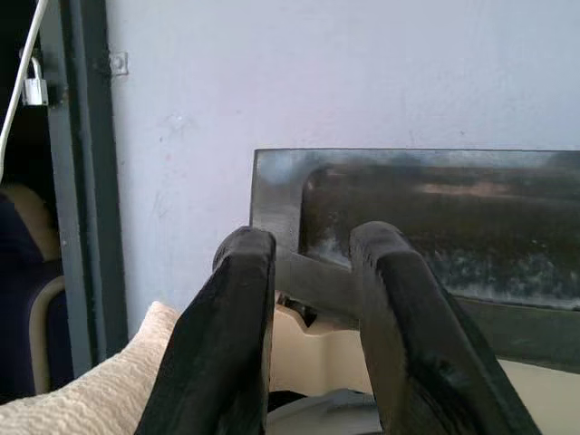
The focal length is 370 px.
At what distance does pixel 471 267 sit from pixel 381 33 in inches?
13.11

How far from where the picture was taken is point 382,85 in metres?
0.501

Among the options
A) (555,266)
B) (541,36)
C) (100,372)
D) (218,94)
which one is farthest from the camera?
(218,94)

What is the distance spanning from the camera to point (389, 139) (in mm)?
512

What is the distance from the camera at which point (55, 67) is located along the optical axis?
58.2 cm

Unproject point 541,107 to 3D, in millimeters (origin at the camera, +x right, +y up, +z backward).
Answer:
(309, 132, -445)

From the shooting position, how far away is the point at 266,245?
87mm

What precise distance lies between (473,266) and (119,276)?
23.96 inches

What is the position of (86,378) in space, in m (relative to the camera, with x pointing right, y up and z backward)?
(-0.129, -0.104, -0.232)

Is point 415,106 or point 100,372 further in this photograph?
point 415,106

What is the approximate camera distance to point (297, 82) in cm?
53.9

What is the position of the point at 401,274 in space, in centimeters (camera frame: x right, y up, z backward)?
(2.2, -1.1, -7.0)

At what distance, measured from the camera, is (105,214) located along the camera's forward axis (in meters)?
0.650

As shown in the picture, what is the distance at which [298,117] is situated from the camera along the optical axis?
54.9 cm

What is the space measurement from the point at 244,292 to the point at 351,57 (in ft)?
1.671

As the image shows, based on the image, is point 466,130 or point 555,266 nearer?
point 555,266

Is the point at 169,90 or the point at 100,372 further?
the point at 169,90

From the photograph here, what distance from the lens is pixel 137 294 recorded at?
69.8cm

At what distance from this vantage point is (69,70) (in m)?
0.583

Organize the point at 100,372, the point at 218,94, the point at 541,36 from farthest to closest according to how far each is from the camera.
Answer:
the point at 218,94 > the point at 541,36 > the point at 100,372

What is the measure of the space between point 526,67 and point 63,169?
2.284 feet

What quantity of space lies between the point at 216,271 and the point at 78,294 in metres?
0.713

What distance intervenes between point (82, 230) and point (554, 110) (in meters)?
0.727
